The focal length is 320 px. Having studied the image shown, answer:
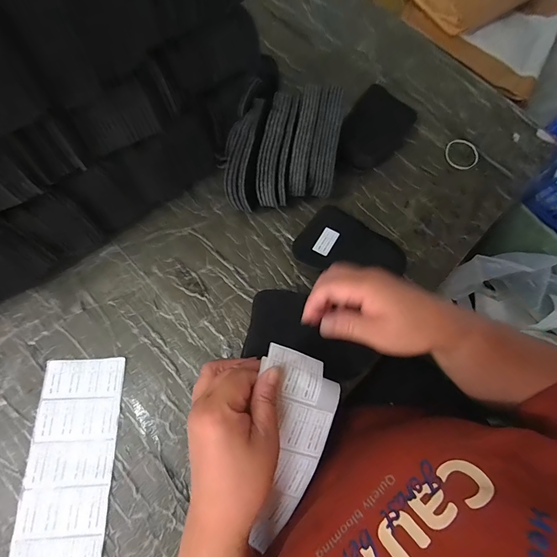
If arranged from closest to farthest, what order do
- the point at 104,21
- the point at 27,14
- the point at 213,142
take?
the point at 27,14
the point at 104,21
the point at 213,142

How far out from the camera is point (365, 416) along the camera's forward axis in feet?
1.432

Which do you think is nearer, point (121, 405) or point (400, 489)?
point (400, 489)

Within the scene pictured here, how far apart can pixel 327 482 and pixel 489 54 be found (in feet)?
2.661

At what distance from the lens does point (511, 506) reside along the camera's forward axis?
0.196 m

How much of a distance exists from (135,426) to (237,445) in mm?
188

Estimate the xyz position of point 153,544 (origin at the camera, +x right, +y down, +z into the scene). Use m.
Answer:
(-0.123, 0.262, 0.315)

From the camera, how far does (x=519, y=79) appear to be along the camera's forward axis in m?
0.623

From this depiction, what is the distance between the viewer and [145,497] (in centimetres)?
33.0

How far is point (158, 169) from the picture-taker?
1.316ft

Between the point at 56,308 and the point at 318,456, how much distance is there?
34.4 cm

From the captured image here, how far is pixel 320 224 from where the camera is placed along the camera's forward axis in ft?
1.438

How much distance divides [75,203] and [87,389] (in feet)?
0.677

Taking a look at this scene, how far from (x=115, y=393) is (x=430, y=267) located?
433 mm

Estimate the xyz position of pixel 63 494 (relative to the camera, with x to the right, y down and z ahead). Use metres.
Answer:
(-0.215, 0.217, 0.322)

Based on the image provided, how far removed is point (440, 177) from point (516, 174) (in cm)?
13.6

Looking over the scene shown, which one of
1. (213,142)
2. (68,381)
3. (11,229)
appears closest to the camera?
(11,229)

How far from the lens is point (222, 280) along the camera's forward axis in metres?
0.421

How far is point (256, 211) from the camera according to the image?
46.1 cm

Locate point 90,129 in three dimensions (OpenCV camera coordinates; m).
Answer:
(-0.176, -0.140, 0.304)

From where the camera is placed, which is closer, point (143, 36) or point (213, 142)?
point (143, 36)

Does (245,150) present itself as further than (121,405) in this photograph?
Yes

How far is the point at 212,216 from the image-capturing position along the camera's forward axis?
1.484 feet
